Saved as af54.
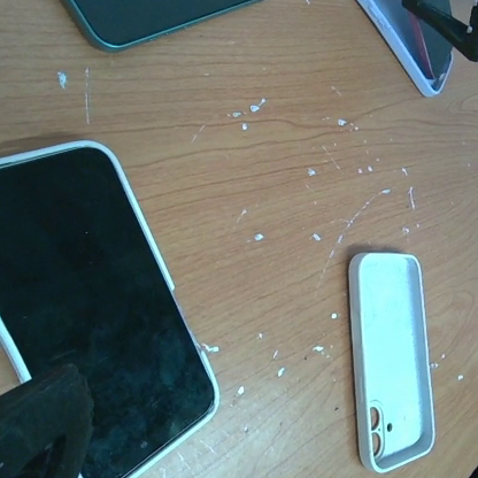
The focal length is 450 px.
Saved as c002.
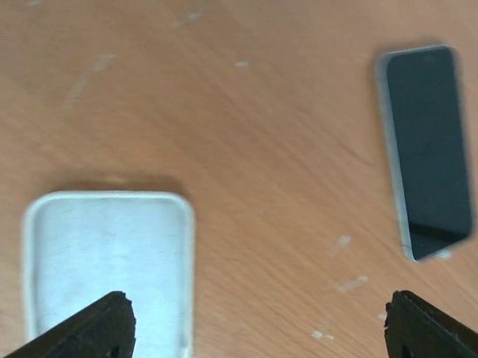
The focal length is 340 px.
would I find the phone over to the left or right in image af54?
Left.
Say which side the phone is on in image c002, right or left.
Right.
